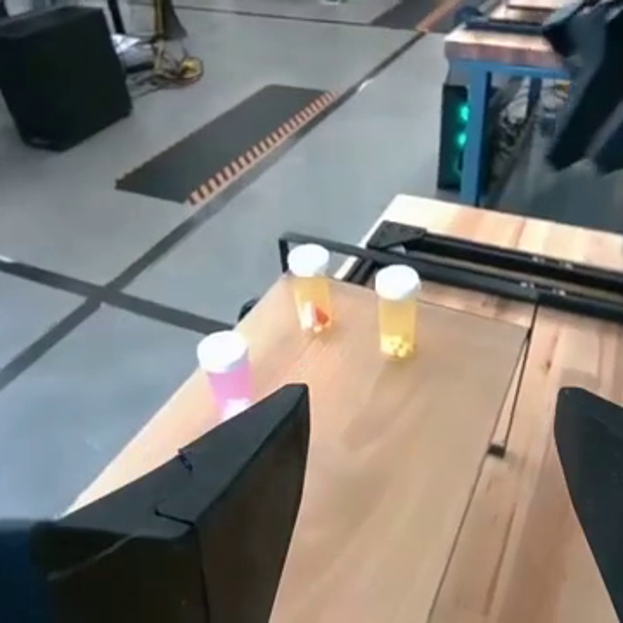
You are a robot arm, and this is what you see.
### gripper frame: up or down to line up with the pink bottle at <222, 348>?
For pointing at the pink bottle at <222, 348>, the required vertical shift in the tool frame is down.

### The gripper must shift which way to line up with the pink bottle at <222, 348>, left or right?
To grasp the pink bottle at <222, 348>, the jaws have to slide left.

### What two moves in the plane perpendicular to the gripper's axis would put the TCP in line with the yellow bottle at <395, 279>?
Aligning the claw with the yellow bottle at <395, 279> in gripper coordinates takes 0.9 centimeters to the left and 4.4 centimeters down.

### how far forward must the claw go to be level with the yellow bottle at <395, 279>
Along where the gripper points, the separation between its tips and the yellow bottle at <395, 279> is 24.4 centimeters.

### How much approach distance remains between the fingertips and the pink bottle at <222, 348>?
To be level with the pink bottle at <222, 348>, the gripper must still advance 18.1 centimeters.

